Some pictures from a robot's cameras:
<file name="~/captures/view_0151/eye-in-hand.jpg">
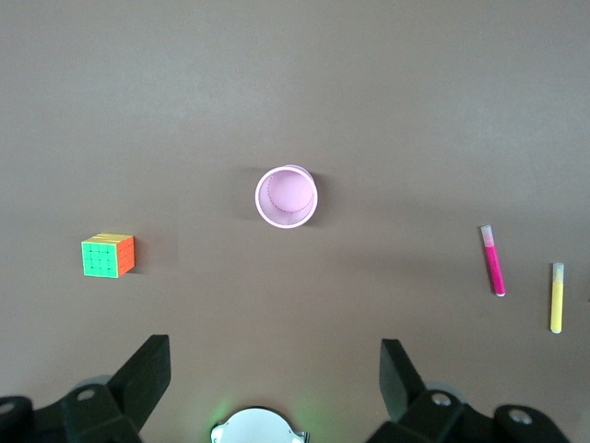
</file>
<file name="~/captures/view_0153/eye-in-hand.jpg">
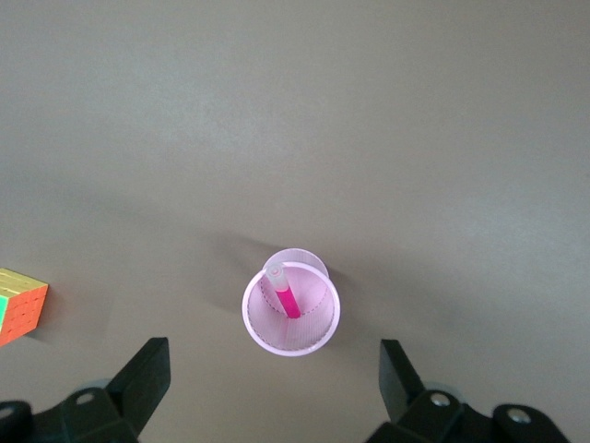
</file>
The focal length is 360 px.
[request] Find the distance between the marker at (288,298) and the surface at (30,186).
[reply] About 33.3 centimeters.
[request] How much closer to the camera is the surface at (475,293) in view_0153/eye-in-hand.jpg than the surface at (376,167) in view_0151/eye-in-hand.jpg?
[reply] 17.3 centimeters.
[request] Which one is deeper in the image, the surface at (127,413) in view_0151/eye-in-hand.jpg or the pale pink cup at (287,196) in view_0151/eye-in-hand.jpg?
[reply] The pale pink cup at (287,196) in view_0151/eye-in-hand.jpg.
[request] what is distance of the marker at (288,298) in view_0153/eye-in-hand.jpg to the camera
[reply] About 35.1 centimeters.
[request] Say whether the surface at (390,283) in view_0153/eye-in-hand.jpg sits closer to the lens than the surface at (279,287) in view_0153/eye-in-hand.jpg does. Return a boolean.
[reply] False
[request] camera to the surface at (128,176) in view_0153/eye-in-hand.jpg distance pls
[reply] About 41.5 centimeters.
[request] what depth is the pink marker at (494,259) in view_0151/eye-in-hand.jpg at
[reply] About 61.2 centimeters.
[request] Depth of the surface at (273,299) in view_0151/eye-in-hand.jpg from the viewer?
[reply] About 65.5 centimeters.
